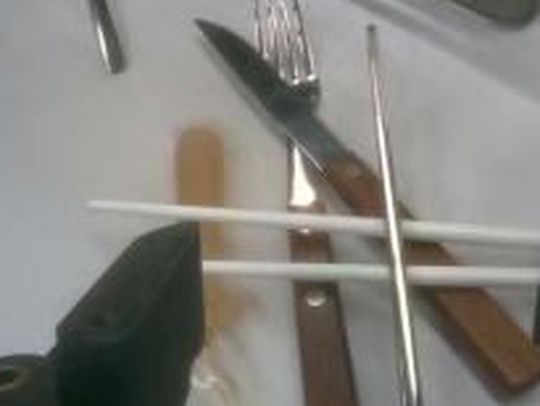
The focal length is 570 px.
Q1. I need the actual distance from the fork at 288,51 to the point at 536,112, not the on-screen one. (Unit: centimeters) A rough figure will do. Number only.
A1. 11

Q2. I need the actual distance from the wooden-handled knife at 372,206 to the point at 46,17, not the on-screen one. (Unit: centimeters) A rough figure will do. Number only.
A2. 21

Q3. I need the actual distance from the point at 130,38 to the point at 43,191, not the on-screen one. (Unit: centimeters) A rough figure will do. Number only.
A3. 9

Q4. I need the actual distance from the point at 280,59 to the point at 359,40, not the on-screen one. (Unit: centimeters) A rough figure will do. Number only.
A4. 4

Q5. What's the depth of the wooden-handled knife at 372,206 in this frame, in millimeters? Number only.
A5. 189

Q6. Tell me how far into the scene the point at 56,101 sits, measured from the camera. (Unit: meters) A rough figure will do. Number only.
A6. 0.27

